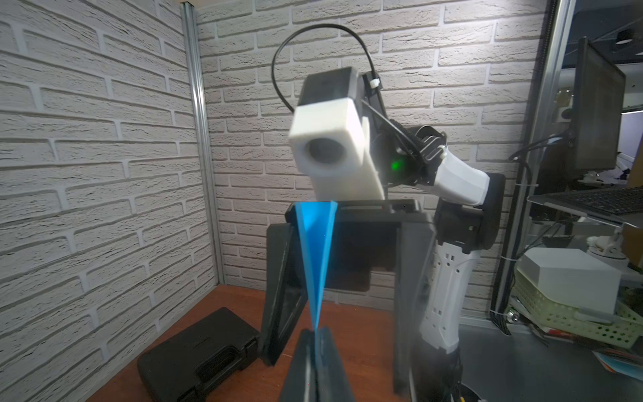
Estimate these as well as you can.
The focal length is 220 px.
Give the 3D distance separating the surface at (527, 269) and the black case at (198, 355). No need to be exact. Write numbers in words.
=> ninety-seven centimetres
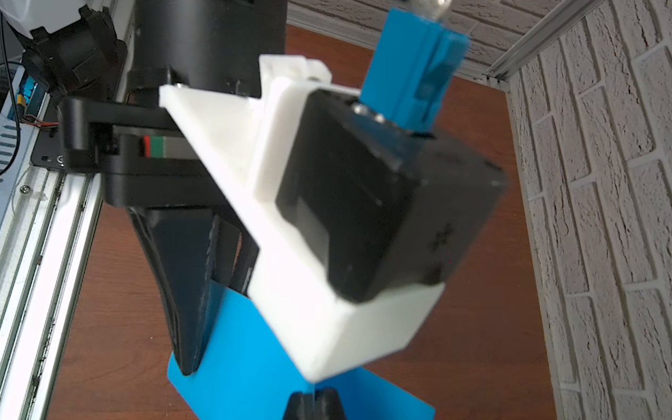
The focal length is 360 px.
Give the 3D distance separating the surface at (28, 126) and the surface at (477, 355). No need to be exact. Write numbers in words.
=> sixty-nine centimetres
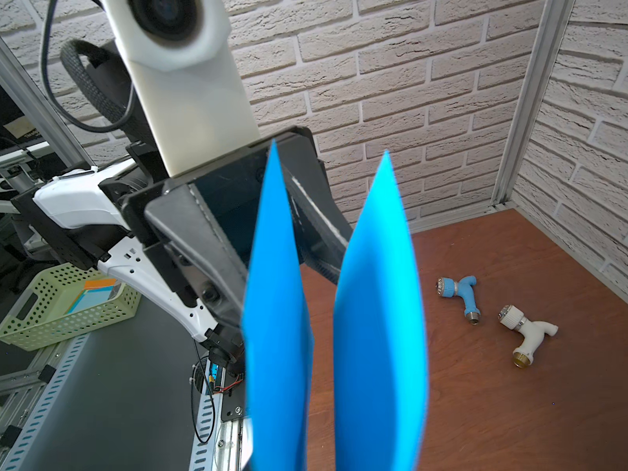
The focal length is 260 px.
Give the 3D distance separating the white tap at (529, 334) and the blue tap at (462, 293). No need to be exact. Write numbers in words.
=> twelve centimetres
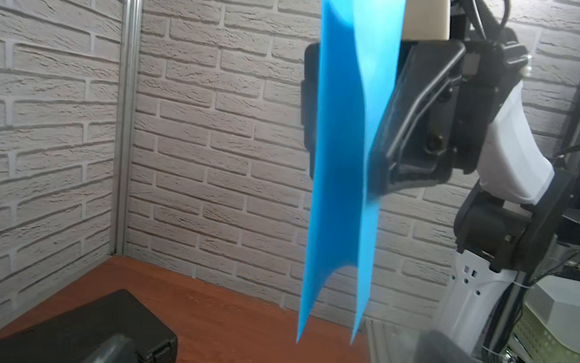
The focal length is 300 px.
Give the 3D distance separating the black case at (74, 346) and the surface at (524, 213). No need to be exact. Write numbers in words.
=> sixty-eight centimetres
